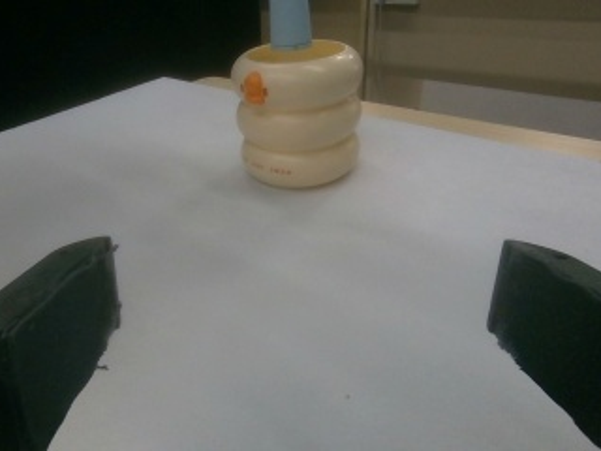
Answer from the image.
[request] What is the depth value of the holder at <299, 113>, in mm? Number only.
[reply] 300
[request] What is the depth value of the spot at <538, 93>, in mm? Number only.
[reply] 1499
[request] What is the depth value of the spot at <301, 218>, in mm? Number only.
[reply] 304
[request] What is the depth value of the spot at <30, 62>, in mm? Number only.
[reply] 725
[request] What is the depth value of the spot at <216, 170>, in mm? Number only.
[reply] 372
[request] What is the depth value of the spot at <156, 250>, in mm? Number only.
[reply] 278
